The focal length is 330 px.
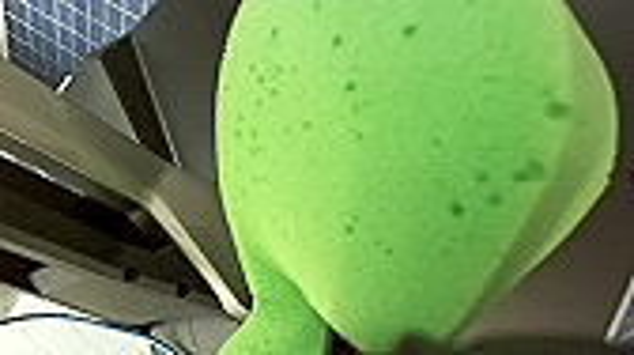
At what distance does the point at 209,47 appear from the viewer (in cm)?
33.0

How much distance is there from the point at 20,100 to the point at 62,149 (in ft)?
0.092

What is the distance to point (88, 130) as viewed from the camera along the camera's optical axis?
174mm

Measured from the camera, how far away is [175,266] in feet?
0.636

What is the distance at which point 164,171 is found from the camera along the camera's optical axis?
0.650ft

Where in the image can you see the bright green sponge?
(398,164)

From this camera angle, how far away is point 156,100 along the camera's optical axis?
38.7 cm

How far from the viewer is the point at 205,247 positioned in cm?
19.6

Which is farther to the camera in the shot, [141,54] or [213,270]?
[141,54]

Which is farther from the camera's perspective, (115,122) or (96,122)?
(115,122)

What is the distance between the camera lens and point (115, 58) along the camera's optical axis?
373 millimetres

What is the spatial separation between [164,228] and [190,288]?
39 mm

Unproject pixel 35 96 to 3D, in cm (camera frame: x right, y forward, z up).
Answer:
(-13.4, 16.1, 4.2)

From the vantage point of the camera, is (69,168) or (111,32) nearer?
(69,168)

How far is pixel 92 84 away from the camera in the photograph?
1.244 ft

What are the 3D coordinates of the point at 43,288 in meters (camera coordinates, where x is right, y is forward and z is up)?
(-0.164, 0.203, -0.067)

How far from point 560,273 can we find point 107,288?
264mm

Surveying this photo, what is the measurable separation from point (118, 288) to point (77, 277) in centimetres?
2.2
